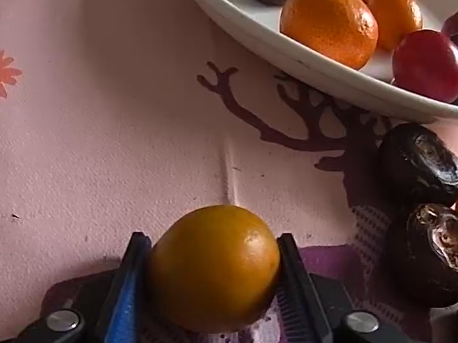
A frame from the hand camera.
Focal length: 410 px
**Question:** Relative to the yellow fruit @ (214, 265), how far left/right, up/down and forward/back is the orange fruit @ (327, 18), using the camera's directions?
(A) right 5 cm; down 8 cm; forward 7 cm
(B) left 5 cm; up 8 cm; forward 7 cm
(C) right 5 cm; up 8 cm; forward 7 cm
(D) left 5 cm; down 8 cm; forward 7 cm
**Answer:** (C)

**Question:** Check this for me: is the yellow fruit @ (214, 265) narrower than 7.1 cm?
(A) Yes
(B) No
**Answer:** (A)

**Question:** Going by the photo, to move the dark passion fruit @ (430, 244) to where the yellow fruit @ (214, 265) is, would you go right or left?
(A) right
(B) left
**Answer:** (B)

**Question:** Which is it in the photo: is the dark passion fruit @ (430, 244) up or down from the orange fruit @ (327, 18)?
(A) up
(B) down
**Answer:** (B)

